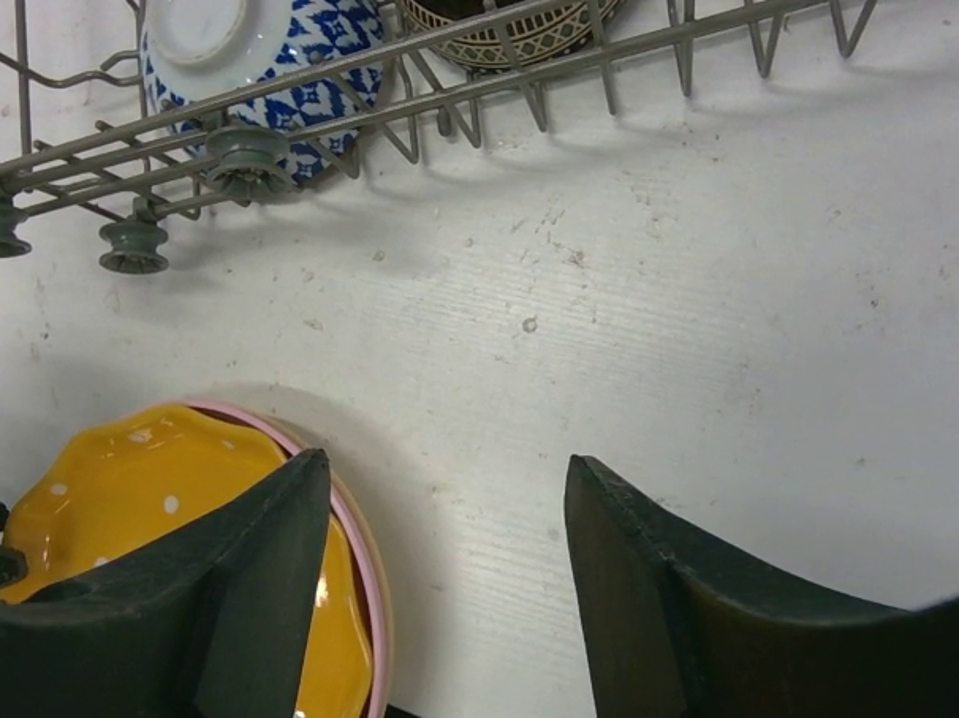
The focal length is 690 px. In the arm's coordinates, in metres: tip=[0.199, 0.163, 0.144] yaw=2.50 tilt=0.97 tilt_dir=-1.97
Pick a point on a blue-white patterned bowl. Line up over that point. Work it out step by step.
Blue-white patterned bowl: pixel (219, 43)
Spot straight below the gripper: (560, 442)
Gap right in the image: about -0.124 m
Gap up in the image: about 0.158 m
Image right, in the arm's axes = (cos(yaw), sin(yaw)) = (cos(2.50), sin(2.50)) = (-0.801, 0.598)
Image up, in the arm's axes = (-sin(yaw), cos(yaw)) = (-0.598, -0.801)
Move = gap right * image right + gap up * image up = -0.124 * (-0.801, 0.598) + 0.158 * (-0.598, -0.801) = (0.005, -0.201) m
New position = tip + move = (0.199, 0.163) + (0.005, -0.201) = (0.204, -0.038) m
Length of the move = sqrt(0.005^2 + (-0.201)^2) = 0.201 m
Lined up to begin with (within 0.02 m)? 0.201 >= 0.02, so no
